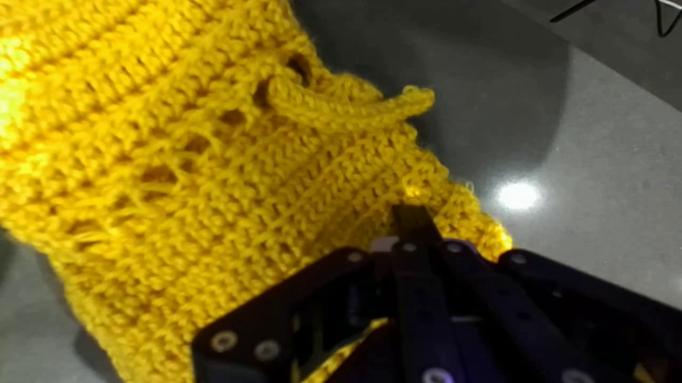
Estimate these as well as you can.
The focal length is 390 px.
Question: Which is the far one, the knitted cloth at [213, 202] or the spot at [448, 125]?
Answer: The spot at [448, 125].

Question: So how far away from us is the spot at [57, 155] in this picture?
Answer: 5.6 in.

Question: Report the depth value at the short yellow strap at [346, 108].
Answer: 6.3 in.

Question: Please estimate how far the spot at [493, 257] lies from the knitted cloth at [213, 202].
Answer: 4.6 in.

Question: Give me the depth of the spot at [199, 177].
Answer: 5.9 in.

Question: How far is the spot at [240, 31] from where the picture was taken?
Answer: 6.1 in.

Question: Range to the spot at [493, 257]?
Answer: 6.6 in.

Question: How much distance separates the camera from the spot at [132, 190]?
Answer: 5.7 in.

